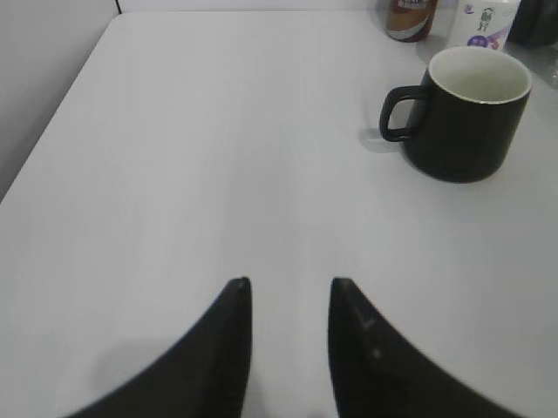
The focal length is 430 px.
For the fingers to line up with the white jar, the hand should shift 19.9 cm right.
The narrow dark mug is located 28.3 cm from the end effector's fingertips.
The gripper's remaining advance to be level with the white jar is 36.6 cm.
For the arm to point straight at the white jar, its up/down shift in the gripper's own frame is 7.8 cm up.
